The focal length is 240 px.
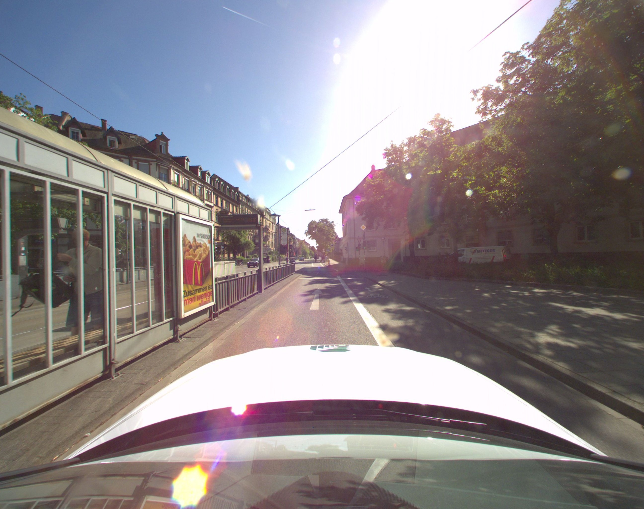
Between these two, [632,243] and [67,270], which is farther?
[632,243]

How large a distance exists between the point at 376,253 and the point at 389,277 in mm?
19703

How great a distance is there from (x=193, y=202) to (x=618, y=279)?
37.5 ft

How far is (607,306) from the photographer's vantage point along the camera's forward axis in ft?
17.9

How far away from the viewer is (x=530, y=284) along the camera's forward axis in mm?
8742

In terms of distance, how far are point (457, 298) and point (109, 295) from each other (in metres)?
8.17

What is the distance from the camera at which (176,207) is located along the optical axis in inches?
171

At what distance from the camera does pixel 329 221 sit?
3074 inches

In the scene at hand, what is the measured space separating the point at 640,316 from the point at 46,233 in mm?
9111

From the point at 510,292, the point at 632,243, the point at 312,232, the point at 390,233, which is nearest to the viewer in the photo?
the point at 510,292

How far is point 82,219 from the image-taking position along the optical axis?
2.68 metres

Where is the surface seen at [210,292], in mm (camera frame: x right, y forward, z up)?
(-2620, 5459, -885)

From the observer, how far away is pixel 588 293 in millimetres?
6799

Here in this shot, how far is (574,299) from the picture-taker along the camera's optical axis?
6291 mm

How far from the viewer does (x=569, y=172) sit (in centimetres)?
725

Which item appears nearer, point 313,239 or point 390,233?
point 390,233

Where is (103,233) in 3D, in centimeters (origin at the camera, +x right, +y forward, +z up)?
(-266, 287, 22)

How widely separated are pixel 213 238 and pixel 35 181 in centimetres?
336

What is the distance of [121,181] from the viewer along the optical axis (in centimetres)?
320

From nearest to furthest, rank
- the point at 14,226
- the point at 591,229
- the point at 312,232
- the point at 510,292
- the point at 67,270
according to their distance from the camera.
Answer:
the point at 14,226 → the point at 67,270 → the point at 510,292 → the point at 591,229 → the point at 312,232

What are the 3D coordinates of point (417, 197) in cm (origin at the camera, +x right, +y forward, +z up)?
(669, 1767, 404)

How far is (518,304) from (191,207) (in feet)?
26.9

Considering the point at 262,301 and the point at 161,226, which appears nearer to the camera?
the point at 161,226
